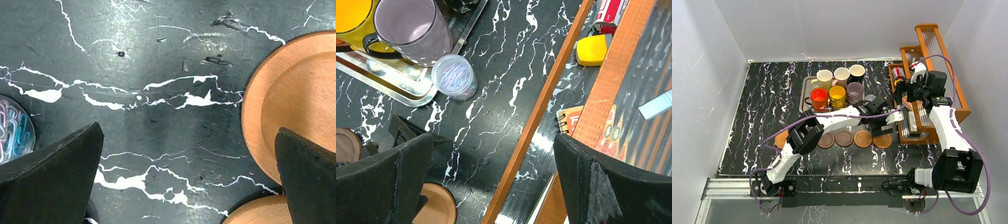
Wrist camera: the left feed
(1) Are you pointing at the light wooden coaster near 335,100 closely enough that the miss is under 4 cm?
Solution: No
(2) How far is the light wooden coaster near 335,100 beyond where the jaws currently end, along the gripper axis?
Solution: 1.3 cm
